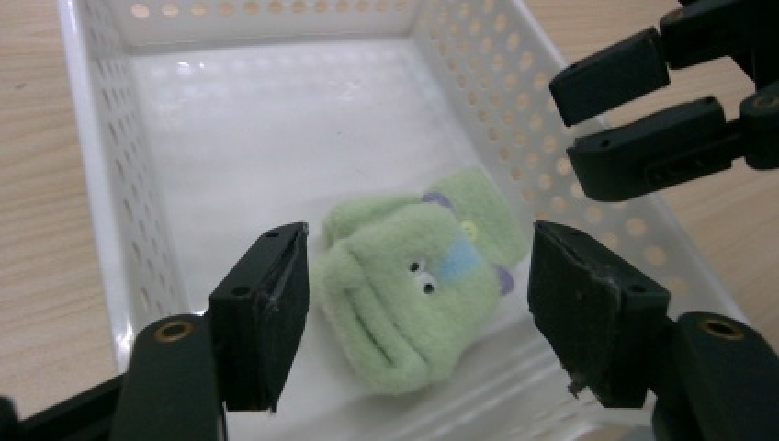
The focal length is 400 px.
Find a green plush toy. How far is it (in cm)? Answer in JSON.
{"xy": [412, 280], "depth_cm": 16.6}
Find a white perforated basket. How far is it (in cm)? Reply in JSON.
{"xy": [267, 109], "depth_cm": 24.0}
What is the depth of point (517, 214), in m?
0.25
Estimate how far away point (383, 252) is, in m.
0.16
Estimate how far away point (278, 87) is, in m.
0.25
